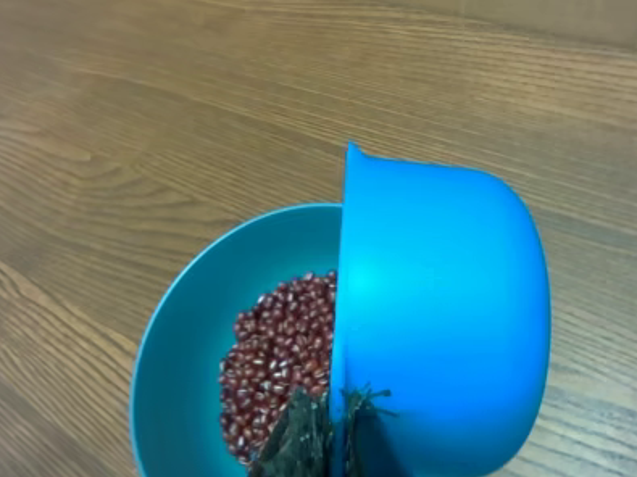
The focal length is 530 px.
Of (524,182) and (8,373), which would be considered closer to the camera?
(524,182)

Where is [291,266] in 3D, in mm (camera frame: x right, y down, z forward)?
(-15, 16, 307)

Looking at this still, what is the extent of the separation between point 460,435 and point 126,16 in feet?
2.032

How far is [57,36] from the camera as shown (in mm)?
611

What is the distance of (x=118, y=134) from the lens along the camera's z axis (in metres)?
0.500

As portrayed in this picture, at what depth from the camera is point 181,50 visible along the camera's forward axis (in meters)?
0.536

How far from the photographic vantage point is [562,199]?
34.6 centimetres

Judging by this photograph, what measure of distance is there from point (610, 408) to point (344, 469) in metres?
0.269

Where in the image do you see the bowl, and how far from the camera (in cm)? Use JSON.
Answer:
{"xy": [163, 366], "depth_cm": 27.3}

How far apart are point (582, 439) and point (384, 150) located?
239 millimetres

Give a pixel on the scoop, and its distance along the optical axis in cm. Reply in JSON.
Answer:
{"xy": [453, 316], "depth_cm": 9.8}

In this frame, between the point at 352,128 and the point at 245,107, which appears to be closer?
the point at 352,128

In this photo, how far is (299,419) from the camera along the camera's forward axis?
7.9 cm

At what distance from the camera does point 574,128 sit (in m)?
0.369

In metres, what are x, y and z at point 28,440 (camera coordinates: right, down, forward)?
(-0.202, 0.141, 0.375)

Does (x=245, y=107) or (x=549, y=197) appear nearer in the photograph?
(x=549, y=197)

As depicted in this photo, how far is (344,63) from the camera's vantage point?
46.4 cm

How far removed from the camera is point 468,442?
0.330 ft

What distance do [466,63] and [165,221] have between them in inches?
11.03
